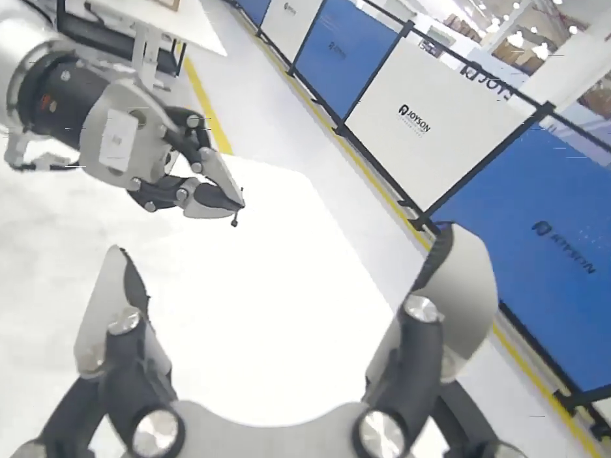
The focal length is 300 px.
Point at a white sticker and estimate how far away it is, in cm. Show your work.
Location: (121, 128)
Endpoints: (110, 167), (125, 112)
Span in pixels = √((125 − 110)² + (167 − 112)²) = 57 px
Real span ≈ 3.9 cm
Depth = focal length × real span / span in pixels = 300 × 3.9 / 57 = 20.5 cm
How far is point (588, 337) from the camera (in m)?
1.70
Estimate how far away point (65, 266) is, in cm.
30.6
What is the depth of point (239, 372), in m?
0.32
